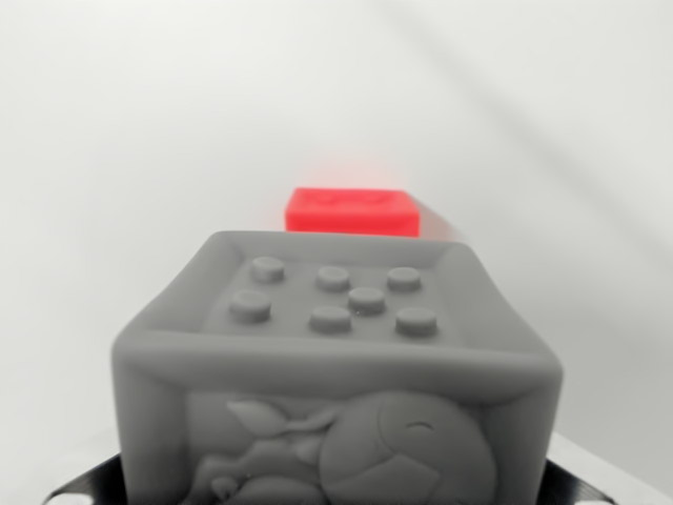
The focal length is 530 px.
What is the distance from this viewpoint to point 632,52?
23.9 cm

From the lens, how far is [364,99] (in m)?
0.244

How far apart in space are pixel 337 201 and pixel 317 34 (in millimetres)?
75

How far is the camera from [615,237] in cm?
26.4

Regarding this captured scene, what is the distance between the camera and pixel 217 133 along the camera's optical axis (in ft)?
0.814

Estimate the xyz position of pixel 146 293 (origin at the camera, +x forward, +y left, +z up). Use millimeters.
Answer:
(270, 100, -20)

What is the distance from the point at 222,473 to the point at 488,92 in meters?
0.216

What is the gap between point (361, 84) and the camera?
24.3cm

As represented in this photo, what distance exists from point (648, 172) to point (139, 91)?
0.787ft

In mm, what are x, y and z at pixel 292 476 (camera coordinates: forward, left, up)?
(73, 7, -30)

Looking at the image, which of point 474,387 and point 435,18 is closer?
point 474,387

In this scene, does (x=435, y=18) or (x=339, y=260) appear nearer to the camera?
(x=339, y=260)

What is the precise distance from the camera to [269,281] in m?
0.090

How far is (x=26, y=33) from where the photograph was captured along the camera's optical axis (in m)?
0.235

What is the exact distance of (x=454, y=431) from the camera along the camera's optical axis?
0.228 feet

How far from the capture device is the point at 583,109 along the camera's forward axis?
246 mm

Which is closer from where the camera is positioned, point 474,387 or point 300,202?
point 474,387

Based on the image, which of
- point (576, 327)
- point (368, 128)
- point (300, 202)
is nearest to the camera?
point (300, 202)

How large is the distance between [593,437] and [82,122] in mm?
306

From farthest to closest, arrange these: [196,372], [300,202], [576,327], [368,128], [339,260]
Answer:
[576,327], [368,128], [300,202], [339,260], [196,372]

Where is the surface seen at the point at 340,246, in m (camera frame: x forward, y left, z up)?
(0.103, 0.001, 0.001)

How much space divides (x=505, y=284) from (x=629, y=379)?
0.088 metres

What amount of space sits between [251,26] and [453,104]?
97mm
